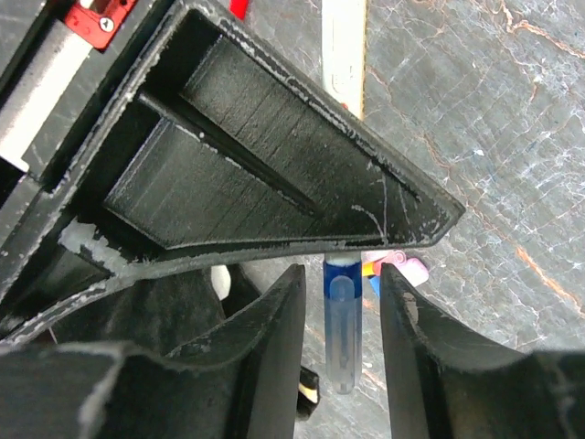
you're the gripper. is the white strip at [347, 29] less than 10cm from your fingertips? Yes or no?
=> Yes.
